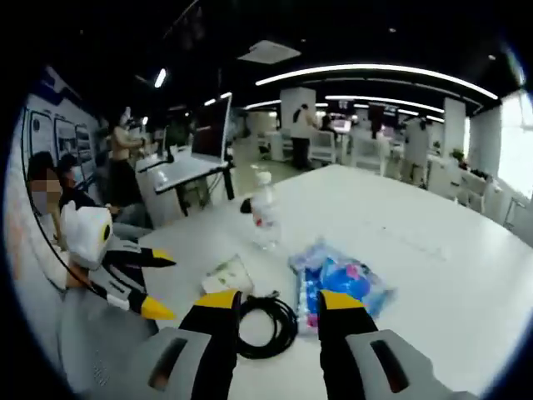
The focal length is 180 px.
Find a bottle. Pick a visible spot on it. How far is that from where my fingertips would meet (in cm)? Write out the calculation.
Where the fingertips would meet: pixel (290, 280), depth ~ 12.8 cm
Bottle: pixel (263, 203), depth ~ 35.4 cm
Ahead = object depth - fingertip depth = 35.4 - 12.8 = 22.6 cm
Right of the fingertips ~ -3.6 cm
Down from the fingertips ~ -6.4 cm
Total distance = sqrt(ahead**2 + right**2 + down**2) = sqrt(22.6**2 + (-3.6)**2 + (-6.4)**2) = 23.8 cm
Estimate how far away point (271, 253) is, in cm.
39.9
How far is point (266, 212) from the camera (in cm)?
36.0
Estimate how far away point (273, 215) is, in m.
0.37
